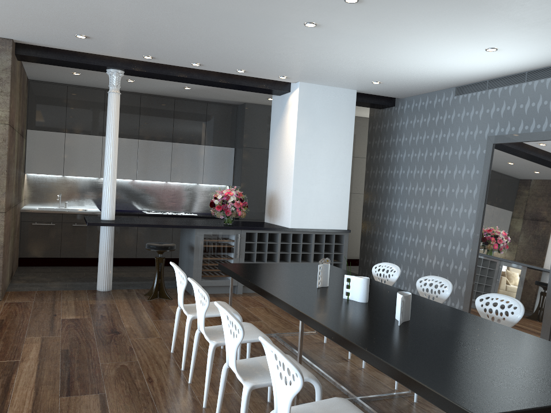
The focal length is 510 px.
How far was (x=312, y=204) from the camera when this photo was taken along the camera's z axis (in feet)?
24.1

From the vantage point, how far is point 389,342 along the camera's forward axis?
2.73m

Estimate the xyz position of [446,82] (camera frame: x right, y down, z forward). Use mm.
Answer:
(2209, -1607, 6636)

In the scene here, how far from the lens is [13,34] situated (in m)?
5.54

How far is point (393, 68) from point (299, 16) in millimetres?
2021

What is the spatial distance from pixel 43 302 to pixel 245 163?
445 centimetres

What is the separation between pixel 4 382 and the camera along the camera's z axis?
3.64 m

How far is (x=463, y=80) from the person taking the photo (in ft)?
21.3

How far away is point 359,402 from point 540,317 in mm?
2709

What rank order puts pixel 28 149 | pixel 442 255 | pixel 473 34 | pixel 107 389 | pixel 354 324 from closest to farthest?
pixel 354 324, pixel 107 389, pixel 473 34, pixel 442 255, pixel 28 149

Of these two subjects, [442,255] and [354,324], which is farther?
[442,255]

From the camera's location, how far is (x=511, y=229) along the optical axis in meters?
5.79

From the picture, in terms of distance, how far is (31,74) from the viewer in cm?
778

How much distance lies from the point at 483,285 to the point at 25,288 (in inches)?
225

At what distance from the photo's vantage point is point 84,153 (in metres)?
8.61

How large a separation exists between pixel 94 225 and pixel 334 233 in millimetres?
3373

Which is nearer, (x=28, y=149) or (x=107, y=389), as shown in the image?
(x=107, y=389)

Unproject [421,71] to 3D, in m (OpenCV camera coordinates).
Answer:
(1.74, -1.61, 6.10)

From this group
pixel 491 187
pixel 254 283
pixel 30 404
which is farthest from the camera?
pixel 491 187

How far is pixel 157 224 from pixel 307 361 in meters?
2.94

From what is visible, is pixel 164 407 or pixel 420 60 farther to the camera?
pixel 420 60

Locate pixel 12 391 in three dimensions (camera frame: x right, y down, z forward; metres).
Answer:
(-1.81, 1.27, 3.50)

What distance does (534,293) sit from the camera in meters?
5.42
